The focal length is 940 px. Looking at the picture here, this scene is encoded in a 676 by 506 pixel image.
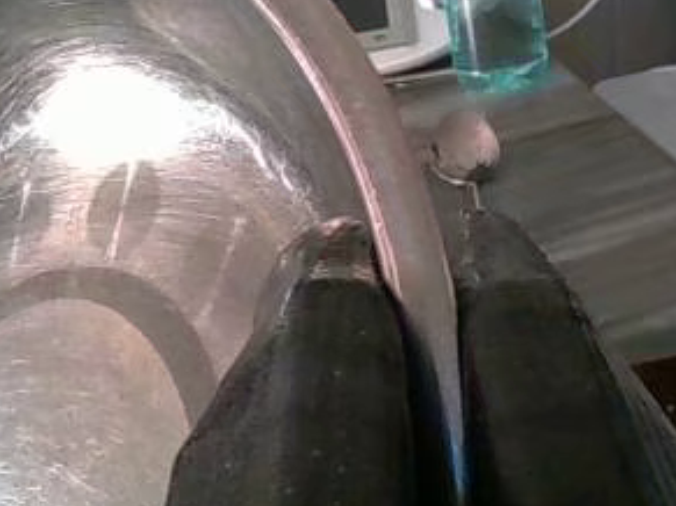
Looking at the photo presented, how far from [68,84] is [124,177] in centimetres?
1.8

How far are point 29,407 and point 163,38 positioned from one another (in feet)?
0.216

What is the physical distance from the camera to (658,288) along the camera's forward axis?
0.389 metres

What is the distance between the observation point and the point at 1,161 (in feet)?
0.551

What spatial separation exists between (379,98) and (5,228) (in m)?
0.104

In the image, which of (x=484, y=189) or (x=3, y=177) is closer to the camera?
(x=3, y=177)

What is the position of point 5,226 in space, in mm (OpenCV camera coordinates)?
(-60, -5, 169)

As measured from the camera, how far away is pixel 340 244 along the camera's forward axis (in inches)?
3.30

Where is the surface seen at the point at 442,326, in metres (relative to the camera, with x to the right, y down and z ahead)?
(0.008, 0.006, 0.075)

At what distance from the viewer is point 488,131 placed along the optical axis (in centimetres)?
55.6

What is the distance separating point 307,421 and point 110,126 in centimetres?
10.4

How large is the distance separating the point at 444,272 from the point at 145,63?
8.4cm

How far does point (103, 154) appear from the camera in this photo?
0.517 ft

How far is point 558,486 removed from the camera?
0.200 feet

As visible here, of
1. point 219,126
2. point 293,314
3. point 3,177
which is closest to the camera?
point 293,314

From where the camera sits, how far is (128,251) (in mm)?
154

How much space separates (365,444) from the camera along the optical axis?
0.062 meters

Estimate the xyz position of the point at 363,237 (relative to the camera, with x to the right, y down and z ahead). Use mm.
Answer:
(2, -1, 83)

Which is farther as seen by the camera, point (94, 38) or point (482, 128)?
point (482, 128)

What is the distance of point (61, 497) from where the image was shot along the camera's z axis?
0.481 ft

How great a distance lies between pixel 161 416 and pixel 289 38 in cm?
6.7

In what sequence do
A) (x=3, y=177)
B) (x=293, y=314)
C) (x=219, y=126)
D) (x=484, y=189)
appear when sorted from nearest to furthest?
(x=293, y=314)
(x=219, y=126)
(x=3, y=177)
(x=484, y=189)

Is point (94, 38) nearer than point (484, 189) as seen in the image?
Yes
